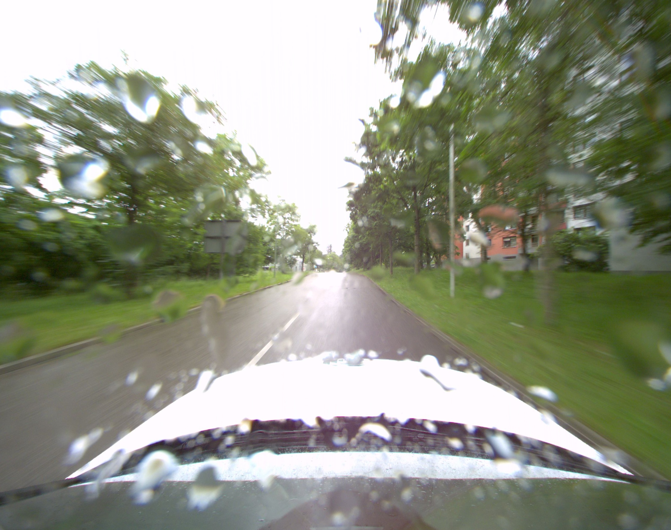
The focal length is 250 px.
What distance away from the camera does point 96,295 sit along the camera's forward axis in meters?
10.1

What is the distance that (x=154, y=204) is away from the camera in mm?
11484

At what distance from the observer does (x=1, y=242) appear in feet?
40.8

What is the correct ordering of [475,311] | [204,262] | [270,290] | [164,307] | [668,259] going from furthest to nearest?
[204,262] → [668,259] → [270,290] → [164,307] → [475,311]

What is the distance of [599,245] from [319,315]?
956 inches

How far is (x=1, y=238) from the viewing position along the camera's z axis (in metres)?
12.4

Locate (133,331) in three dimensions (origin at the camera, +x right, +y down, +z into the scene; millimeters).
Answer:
(-4865, 1587, 5907)

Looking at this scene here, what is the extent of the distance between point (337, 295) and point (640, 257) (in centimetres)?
2149

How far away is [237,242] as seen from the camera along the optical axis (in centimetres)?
1516

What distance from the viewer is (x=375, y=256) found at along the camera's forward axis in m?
47.6

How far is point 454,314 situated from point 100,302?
39.0 ft

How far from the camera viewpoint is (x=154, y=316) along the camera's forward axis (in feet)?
22.7

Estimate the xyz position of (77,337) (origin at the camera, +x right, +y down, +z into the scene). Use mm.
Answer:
(-5176, 1432, 4945)

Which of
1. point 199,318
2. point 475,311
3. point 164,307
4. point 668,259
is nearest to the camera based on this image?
point 475,311

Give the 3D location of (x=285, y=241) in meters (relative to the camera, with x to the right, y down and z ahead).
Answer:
(-8.63, -3.44, 39.74)

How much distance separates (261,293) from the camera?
1375 centimetres

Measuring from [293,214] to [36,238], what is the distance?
31301mm

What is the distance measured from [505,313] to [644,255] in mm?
20091

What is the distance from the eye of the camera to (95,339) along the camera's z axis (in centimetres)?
512

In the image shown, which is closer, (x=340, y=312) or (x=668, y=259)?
(x=340, y=312)

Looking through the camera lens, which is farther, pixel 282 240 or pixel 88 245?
pixel 282 240

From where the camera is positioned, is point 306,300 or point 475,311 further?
point 306,300

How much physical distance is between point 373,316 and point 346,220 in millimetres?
61115
